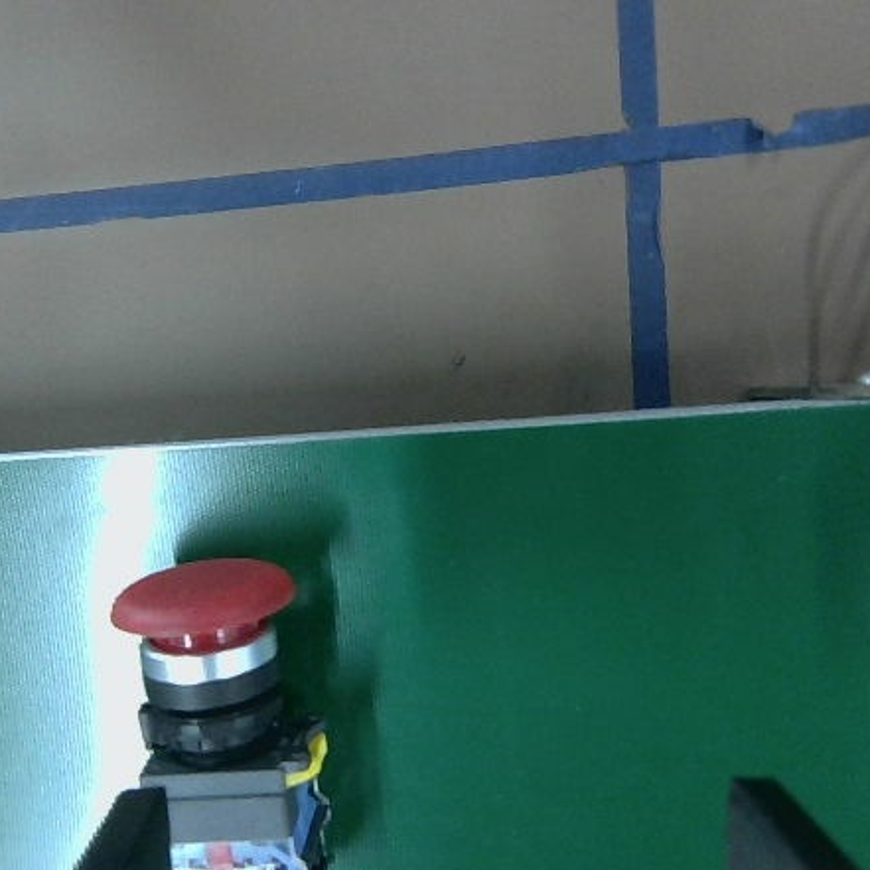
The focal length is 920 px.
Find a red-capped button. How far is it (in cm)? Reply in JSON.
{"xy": [206, 606], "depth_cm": 19.2}
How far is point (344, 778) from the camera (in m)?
0.216
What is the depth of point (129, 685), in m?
0.221
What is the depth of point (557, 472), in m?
0.203
